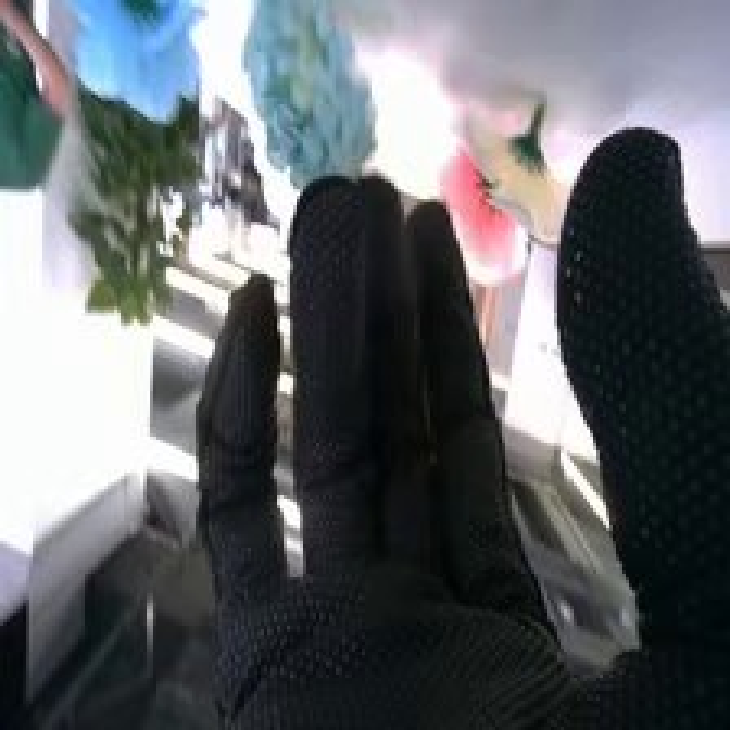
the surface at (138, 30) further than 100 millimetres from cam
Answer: Yes
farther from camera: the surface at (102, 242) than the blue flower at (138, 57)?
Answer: Yes
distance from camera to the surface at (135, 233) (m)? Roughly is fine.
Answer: 2.62 metres
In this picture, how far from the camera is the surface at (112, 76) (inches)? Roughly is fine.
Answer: 5 inches
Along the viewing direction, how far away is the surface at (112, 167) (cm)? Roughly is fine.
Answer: 250 centimetres
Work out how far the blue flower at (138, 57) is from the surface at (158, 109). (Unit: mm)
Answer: 11 millimetres
